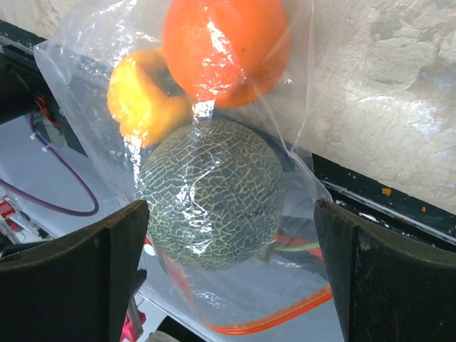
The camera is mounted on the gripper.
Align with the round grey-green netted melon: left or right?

Left.

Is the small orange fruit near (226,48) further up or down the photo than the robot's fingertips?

Up.

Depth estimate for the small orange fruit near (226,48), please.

5.6 in.

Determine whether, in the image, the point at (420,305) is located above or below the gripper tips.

Below.

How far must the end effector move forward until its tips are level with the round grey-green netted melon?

1.0 in.

